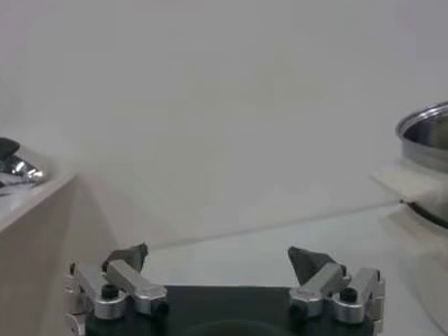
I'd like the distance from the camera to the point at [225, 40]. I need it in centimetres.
I'd estimate 63.6 centimetres.
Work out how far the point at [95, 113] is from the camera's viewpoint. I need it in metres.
I'd estimate 0.680 metres.
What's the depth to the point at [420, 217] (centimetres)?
37.1 centimetres.
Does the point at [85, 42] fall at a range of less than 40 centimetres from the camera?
no
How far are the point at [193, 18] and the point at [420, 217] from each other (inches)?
About 18.6 inches apart.
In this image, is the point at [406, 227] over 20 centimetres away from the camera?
yes
